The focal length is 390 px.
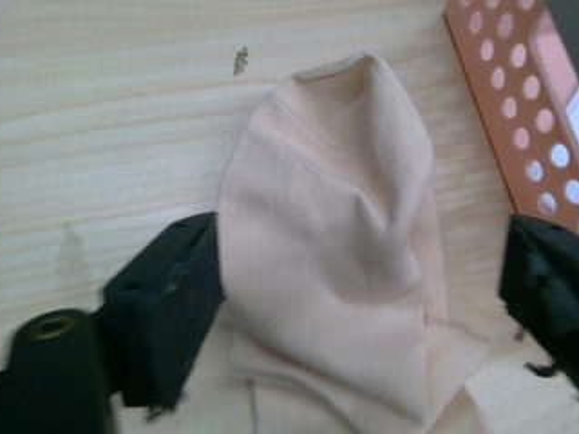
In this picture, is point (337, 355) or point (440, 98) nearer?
point (337, 355)

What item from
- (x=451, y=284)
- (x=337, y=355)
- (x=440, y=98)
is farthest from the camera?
(x=440, y=98)

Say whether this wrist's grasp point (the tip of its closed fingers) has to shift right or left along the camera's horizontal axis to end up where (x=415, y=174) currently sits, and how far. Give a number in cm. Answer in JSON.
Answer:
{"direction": "right", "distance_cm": 3.0}

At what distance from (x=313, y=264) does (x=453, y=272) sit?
63mm

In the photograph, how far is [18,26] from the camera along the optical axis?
0.18 m

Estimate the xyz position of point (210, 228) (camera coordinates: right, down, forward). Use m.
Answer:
(-0.018, 0.003, 0.092)

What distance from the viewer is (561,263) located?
72 millimetres

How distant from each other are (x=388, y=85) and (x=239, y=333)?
118mm

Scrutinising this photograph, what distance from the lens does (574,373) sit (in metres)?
0.07

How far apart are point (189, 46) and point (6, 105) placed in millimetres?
79

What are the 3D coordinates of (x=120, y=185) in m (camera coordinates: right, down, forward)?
(-0.069, -0.013, 0.167)

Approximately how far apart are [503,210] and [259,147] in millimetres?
116

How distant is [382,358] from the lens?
14.0 cm

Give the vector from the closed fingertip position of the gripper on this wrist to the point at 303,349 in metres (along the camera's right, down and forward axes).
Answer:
(-0.016, 0.041, 0.029)

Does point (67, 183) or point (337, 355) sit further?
point (67, 183)

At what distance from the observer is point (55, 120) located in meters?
0.17

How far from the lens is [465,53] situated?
186 millimetres

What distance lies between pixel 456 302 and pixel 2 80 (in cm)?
21.5

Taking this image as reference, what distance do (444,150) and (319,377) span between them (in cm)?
11.7

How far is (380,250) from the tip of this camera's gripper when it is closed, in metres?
0.04

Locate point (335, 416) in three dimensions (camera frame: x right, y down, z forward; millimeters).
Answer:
(17, 73, 141)

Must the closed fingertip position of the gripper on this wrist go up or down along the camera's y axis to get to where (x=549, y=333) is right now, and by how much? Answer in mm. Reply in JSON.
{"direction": "down", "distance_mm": 17}

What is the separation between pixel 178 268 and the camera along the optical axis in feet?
0.25

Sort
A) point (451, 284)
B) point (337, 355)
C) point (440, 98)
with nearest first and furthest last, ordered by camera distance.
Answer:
point (337, 355) → point (451, 284) → point (440, 98)

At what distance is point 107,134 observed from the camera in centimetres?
17.2

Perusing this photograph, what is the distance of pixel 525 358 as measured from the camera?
0.16m
